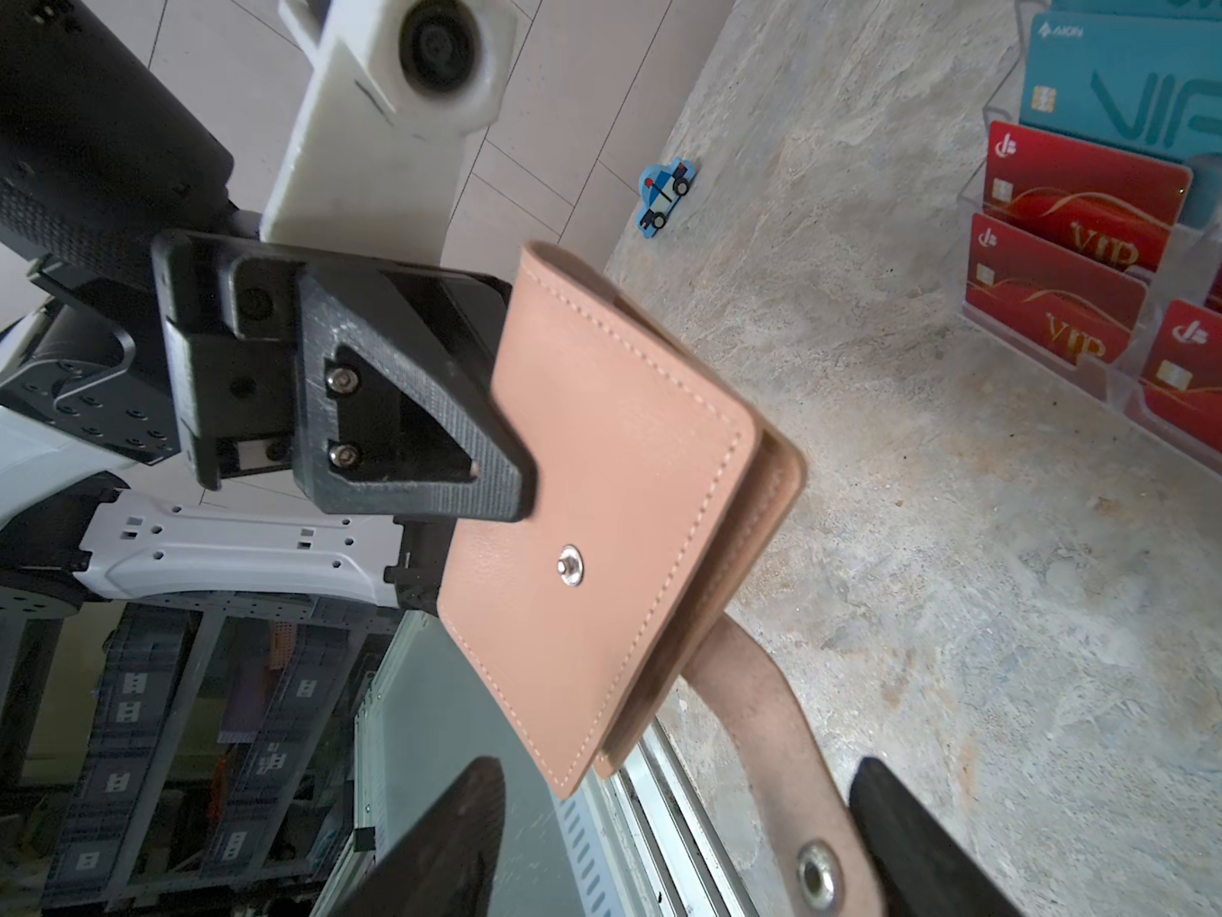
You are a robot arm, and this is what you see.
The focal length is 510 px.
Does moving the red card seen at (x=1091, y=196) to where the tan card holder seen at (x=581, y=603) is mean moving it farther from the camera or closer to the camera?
Closer
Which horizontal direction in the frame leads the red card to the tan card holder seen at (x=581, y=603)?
Left
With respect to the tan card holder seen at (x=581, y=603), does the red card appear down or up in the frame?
Up
